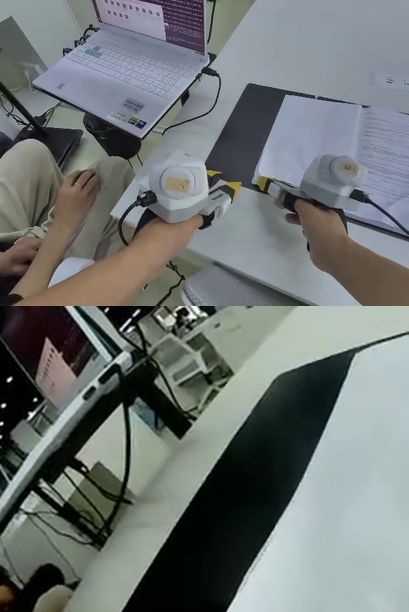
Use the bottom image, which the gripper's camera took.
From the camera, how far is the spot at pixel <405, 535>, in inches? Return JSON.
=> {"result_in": 4.2}
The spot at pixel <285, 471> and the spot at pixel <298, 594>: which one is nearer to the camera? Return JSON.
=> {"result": "spot at pixel <298, 594>"}
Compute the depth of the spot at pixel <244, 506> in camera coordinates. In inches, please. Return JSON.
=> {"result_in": 8.2}
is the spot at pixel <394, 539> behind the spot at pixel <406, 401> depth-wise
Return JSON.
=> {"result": false}
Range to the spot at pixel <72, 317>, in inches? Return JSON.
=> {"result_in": 11.3}
